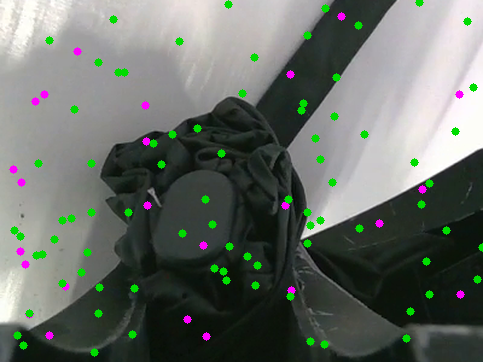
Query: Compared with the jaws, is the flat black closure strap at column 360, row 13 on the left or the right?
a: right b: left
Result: a
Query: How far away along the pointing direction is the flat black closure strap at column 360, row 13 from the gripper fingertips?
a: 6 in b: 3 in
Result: b
